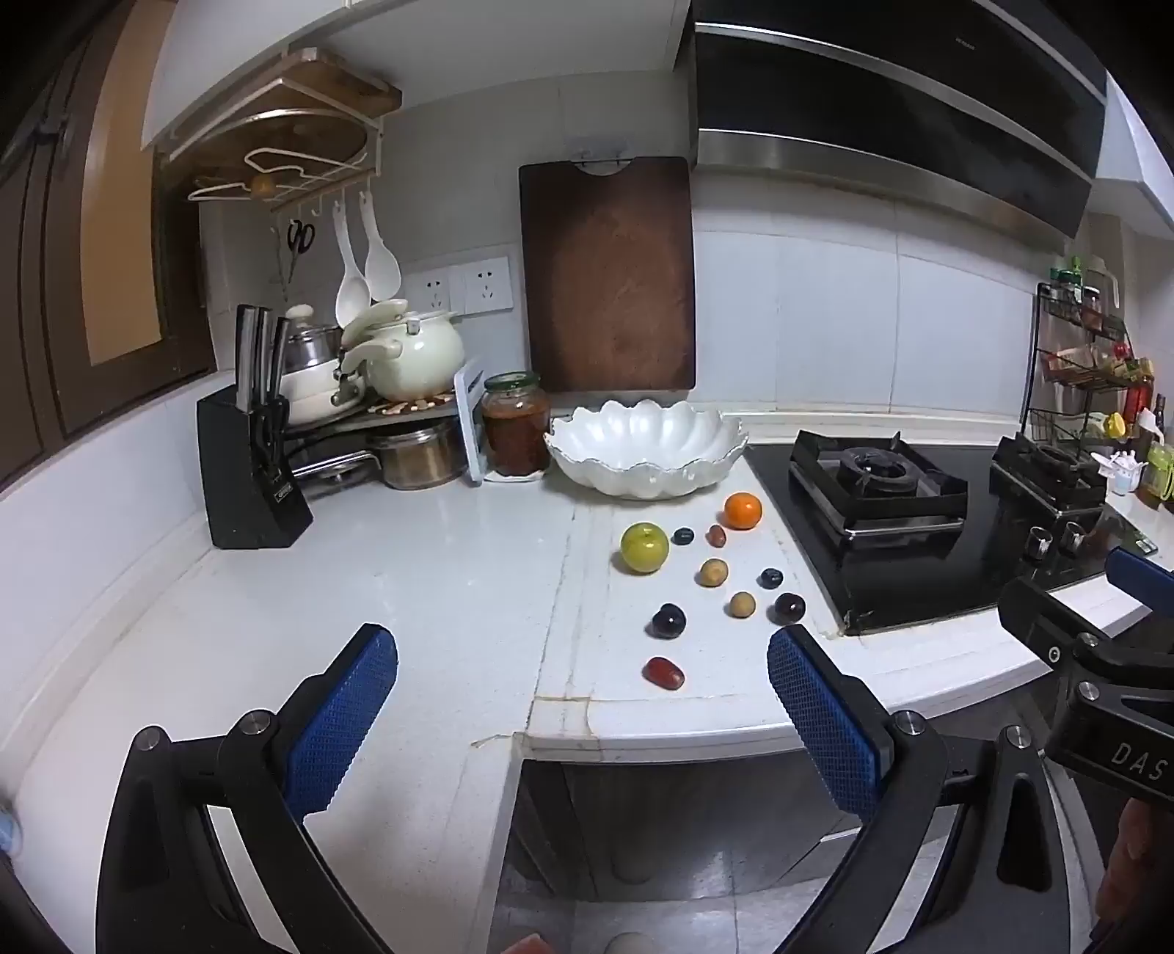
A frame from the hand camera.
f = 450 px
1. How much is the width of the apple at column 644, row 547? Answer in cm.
4.8cm, roughly.
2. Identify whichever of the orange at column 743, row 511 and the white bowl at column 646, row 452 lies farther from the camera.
The white bowl is the farther one.
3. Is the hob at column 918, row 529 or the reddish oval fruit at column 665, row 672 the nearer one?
That would be the reddish oval fruit.
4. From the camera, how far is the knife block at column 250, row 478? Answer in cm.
48.1cm, roughly.
